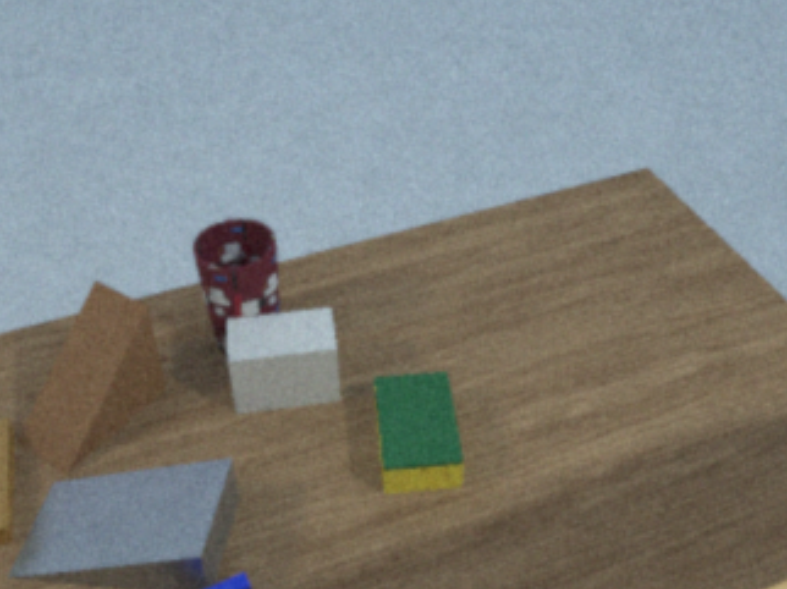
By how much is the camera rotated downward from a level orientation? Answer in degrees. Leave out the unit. 42
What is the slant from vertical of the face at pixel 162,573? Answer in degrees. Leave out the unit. 2
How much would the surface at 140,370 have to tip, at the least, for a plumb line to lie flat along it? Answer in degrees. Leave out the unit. 0
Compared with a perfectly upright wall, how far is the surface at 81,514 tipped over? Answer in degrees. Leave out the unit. 72
